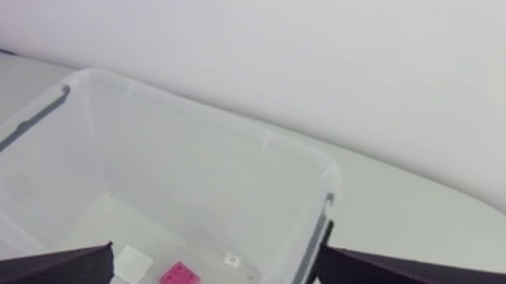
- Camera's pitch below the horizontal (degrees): 41°
